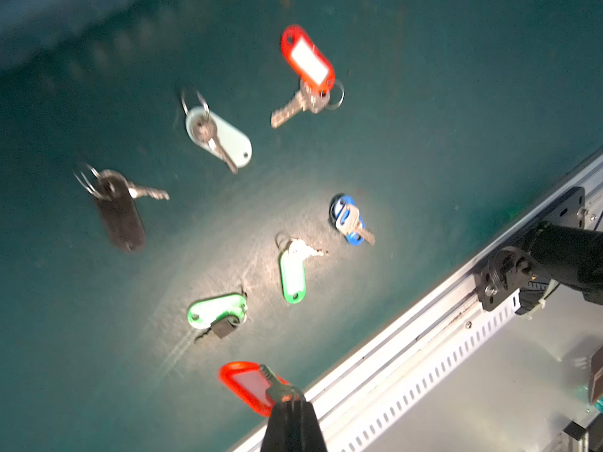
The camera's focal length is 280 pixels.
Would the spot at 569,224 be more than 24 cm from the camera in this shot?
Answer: Yes.
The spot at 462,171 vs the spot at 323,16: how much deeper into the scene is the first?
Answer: Relative to the spot at 323,16, the spot at 462,171 is further back by 8.8 cm.
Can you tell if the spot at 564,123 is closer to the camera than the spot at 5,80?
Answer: No.
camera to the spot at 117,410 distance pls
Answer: The camera depth at the spot at 117,410 is 21.1 cm.
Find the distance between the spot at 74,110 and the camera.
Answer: Seen from the camera, the spot at 74,110 lies at a depth of 16.9 cm.
